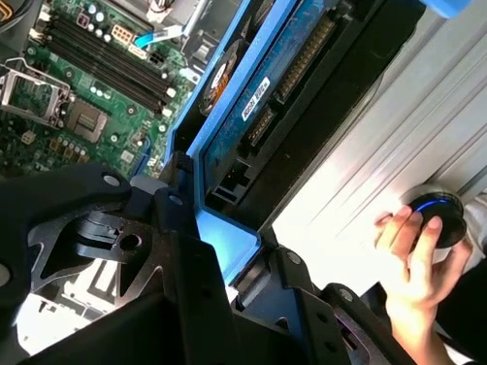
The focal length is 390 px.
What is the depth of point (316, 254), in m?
0.513
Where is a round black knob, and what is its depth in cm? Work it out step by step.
Pixel: (430, 200)
Edges: (419, 186), (460, 239)
Span in pixels = √((460 - 419)² + (239 - 186)²) = 67 px
Physical span ≈ 7.2 cm
Distance from the camera = focal length × physical span / span in pixels = 390 × 7.2 / 67 = 41.9 cm
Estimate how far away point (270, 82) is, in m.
0.130
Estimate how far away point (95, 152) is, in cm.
45.3
